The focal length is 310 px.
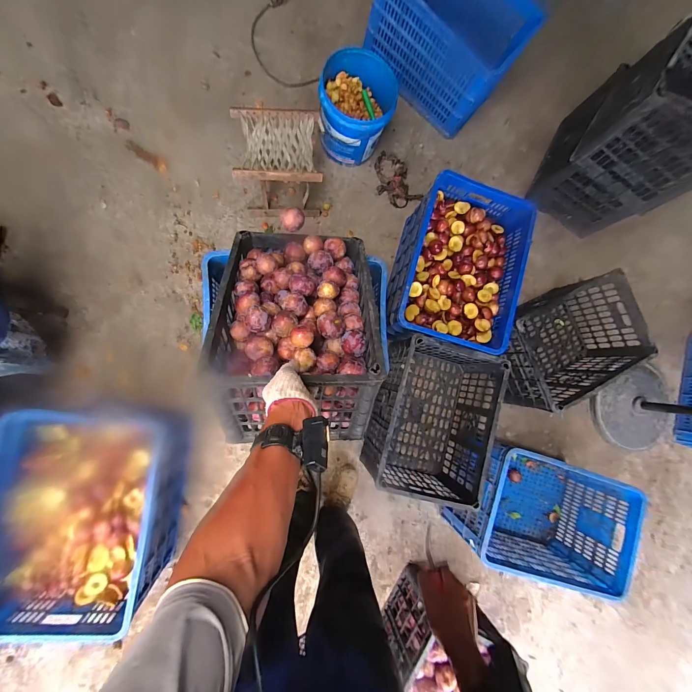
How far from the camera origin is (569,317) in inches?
55.71

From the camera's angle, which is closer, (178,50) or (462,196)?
(462,196)

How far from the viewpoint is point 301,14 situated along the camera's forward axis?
4.372 feet

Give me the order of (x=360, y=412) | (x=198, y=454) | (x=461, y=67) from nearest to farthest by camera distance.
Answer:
1. (x=360, y=412)
2. (x=198, y=454)
3. (x=461, y=67)

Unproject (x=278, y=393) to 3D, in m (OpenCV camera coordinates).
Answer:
(-0.104, 0.073, 0.484)

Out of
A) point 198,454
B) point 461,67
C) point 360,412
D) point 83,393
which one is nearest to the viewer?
point 360,412

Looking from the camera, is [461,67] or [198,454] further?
[461,67]

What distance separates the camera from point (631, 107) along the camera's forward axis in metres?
0.929

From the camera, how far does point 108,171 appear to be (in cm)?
119.9

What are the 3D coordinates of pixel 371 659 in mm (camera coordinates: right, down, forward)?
(42, 511, 512)

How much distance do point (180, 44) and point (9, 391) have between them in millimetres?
1474

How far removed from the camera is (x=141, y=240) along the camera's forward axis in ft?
3.843

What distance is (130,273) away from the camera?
1.143m

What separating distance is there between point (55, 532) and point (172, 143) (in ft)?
4.477

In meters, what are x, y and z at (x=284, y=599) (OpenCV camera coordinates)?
(-0.129, 0.532, 0.660)

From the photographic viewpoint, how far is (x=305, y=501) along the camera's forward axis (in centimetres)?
106.4

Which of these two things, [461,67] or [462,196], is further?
[461,67]

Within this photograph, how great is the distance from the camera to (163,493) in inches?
39.59

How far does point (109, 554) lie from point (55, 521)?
17.5 centimetres

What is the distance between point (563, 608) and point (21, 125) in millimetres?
2845

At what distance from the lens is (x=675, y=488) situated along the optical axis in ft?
5.106

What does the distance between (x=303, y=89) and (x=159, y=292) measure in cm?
102.6

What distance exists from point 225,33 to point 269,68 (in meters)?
0.243
